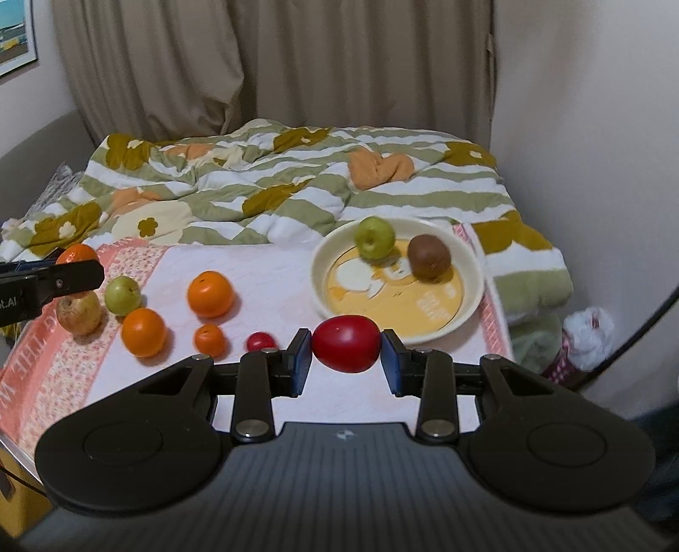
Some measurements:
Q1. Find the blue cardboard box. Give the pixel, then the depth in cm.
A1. I don't see the blue cardboard box anywhere in the frame.

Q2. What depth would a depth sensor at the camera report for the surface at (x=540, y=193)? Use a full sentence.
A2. The distance between the lens and the surface at (x=540, y=193) is 88.9 centimeters.

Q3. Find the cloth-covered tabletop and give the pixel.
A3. (x=276, y=272)

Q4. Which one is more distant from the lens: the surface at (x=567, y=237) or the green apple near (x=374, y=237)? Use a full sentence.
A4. Of the surface at (x=567, y=237) and the green apple near (x=374, y=237), the one with the larger depth is the surface at (x=567, y=237).

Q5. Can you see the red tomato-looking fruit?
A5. Yes.

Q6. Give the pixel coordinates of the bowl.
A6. (x=467, y=314)

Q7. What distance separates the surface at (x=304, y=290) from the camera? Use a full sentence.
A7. Relative to the camera, the surface at (x=304, y=290) sits at a depth of 37.8 centimeters.

